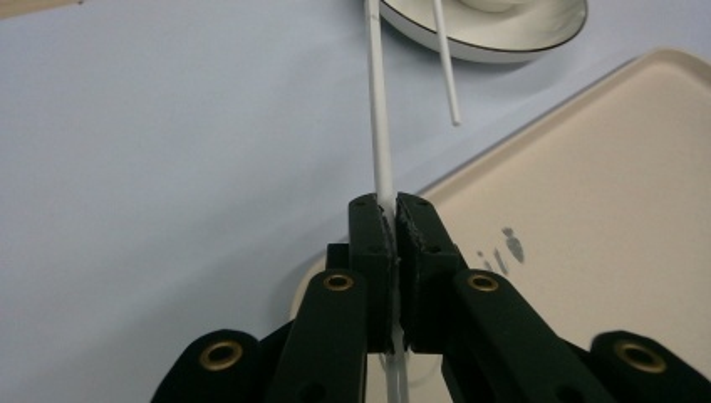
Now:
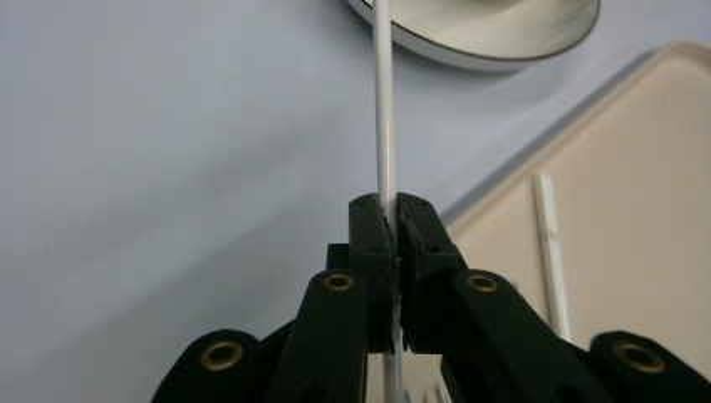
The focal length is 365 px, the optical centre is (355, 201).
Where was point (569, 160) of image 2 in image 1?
[562, 136]
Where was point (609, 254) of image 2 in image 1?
[596, 211]
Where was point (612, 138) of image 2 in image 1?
[602, 122]
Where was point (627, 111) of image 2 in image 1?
[616, 102]
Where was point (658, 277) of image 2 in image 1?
[640, 233]
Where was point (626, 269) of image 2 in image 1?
[611, 224]
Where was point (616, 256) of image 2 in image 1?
[602, 213]
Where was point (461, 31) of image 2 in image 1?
[471, 31]
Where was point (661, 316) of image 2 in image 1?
[642, 263]
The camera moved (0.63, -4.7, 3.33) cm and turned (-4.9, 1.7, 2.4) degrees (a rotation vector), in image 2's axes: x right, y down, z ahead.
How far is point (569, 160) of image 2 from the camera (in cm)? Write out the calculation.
In image 1: (562, 136)
Lens distortion: small
With the camera's turn undone = (562, 136) rotated by (4.9, -1.7, -2.4) degrees = (548, 96)
Disparity in y = 96 - 160 = -64 px
Pixels from centre = 96 - 201 = -105 px
Depth = (focal length * move down - pixels from centre * move ahead) / disparity = (365 * (-4.7) - (-105) * 3.33) / (-64) = (-1715.5 - (-349.65)) / (-64) = -1365.85 / (-64) = 21.3 cm
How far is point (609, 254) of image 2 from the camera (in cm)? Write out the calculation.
In image 1: (596, 211)
Lens distortion: small
With the camera's turn undone = (596, 211) rotated by (4.9, -1.7, -2.4) degrees = (581, 170)
Disparity in y = 170 - 254 = -84 px
Pixels from centre = 170 - 201 = -31 px
Depth = (focal length * move down - pixels from centre * move ahead) / disparity = (365 * (-4.7) - (-31) * 3.33) / (-84) = (-1715.5 - (-103.23)) / (-84) = -1612.27 / (-84) = 19.2 cm
